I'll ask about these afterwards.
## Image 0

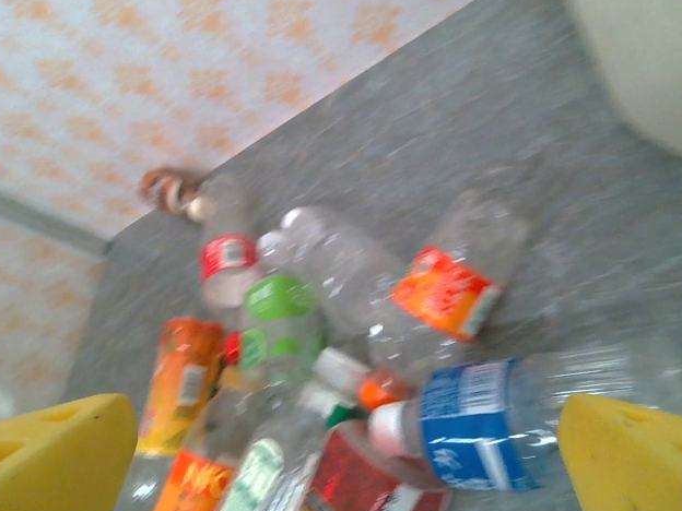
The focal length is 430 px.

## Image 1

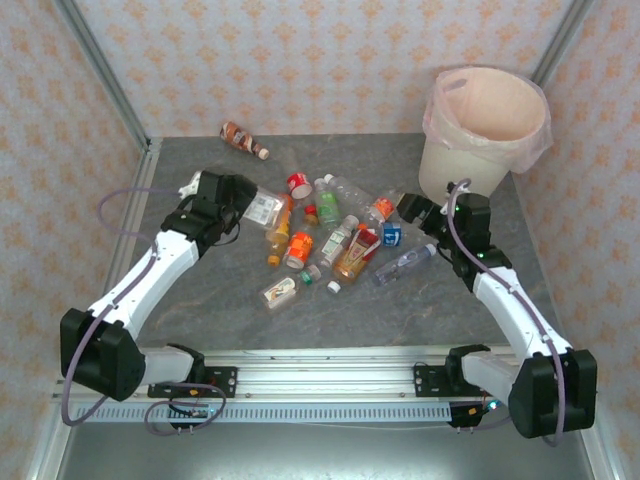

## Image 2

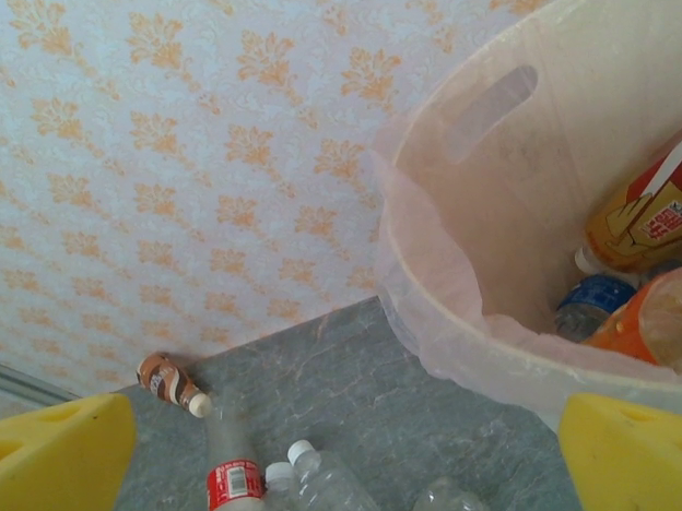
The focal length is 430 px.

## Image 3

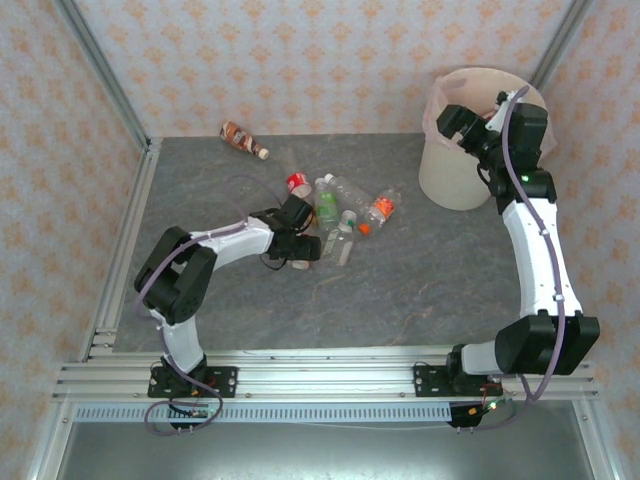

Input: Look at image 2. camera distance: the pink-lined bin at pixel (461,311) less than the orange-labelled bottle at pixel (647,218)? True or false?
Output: True.
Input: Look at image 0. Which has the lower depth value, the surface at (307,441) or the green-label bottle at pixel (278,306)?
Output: The surface at (307,441).
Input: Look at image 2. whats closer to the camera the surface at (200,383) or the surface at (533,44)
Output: The surface at (533,44).
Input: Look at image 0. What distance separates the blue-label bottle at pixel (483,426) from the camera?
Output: 0.197 m.
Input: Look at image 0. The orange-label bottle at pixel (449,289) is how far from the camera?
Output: 0.254 m.
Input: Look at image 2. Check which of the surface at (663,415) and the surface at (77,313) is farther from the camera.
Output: The surface at (77,313).
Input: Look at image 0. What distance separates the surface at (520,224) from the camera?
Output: 0.257 m.
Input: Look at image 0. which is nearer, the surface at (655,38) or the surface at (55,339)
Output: The surface at (655,38).
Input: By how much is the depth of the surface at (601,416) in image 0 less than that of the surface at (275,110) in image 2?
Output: 0.335 m.
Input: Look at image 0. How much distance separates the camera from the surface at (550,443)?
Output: 0.191 m.
